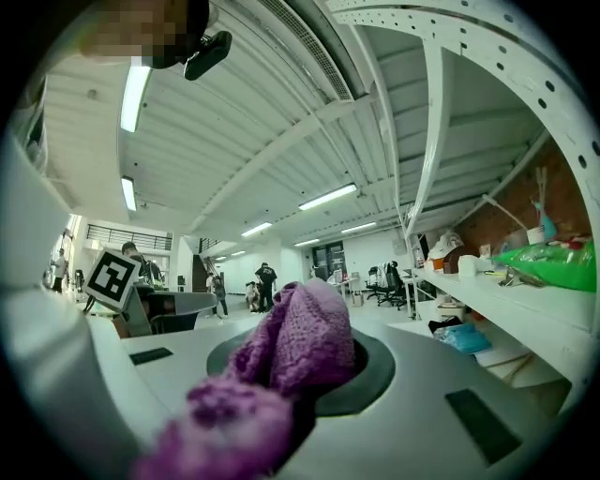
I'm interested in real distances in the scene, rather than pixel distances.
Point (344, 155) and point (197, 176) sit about 263 centimeters from each other.
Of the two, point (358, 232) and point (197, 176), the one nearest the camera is point (197, 176).
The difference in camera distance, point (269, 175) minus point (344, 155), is 34 centimeters.
